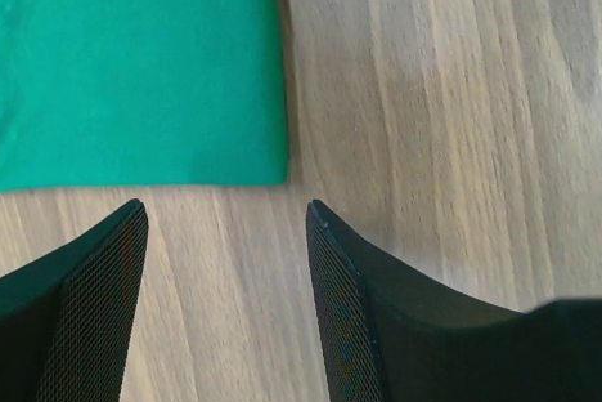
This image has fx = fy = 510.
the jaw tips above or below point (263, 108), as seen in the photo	Below.
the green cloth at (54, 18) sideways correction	6.7 cm left.
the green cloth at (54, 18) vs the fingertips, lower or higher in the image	Higher.
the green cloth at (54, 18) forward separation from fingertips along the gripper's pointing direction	7.8 cm.
